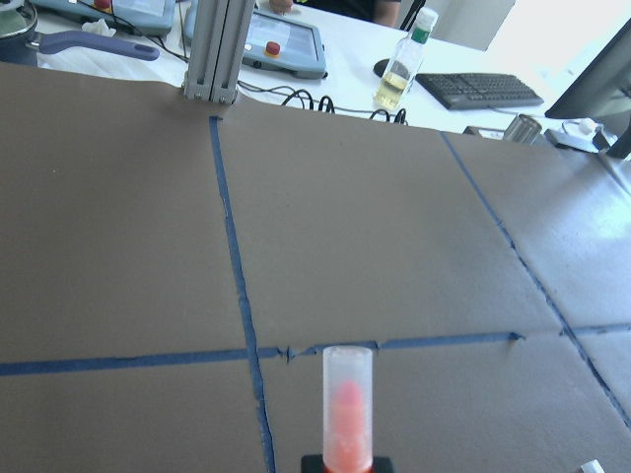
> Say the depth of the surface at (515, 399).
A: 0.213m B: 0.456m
B
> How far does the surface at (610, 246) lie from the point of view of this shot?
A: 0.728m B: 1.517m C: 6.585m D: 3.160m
A
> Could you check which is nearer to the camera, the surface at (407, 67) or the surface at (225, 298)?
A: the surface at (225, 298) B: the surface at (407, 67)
A
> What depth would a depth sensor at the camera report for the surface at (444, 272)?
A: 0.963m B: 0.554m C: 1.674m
B
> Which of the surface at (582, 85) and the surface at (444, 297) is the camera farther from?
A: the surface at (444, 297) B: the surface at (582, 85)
B
